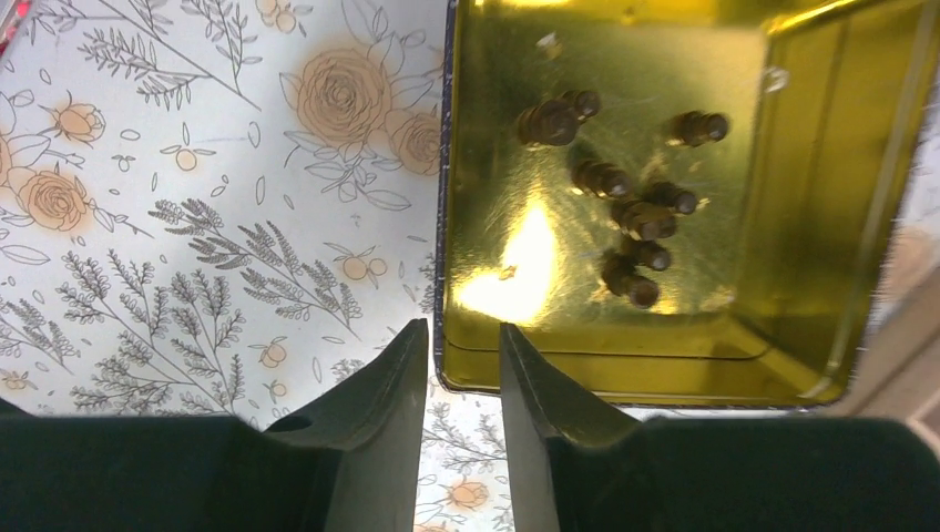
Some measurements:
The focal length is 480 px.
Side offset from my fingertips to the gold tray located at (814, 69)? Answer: From here, 145 mm right.
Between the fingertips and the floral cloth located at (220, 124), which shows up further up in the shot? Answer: The floral cloth located at (220, 124) is further up in the shot.
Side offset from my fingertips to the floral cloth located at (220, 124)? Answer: From here, 110 mm left.
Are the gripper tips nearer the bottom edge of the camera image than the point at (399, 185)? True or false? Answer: True.
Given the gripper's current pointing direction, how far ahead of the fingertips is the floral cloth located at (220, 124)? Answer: Around 103 mm forward.
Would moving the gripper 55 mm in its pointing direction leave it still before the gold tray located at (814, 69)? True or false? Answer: true
